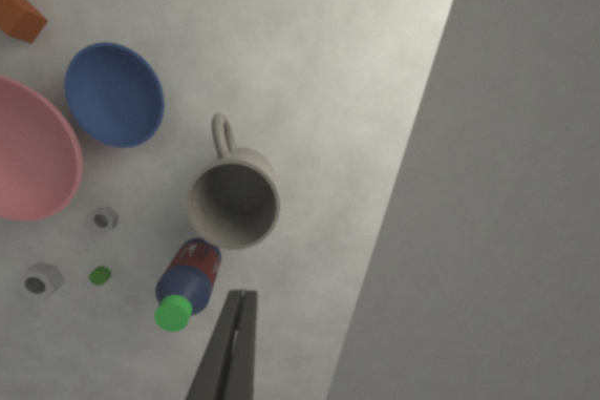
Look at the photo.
### Is the gripper more to the left than the bowl at pixel (x=5, y=147) is?
no

### Is the gripper more to the left than the cap at pixel (x=100, y=275) is?
no

### Is the gripper more to the left than the bottle at pixel (x=187, y=283) is?
no

### Is the gripper more to the left than the mug at pixel (x=233, y=194) is?
no

### Is the gripper more to the left than the block at pixel (x=12, y=13) is?
no

### Is the gripper more to the left than the bowl at pixel (x=114, y=95) is?
no

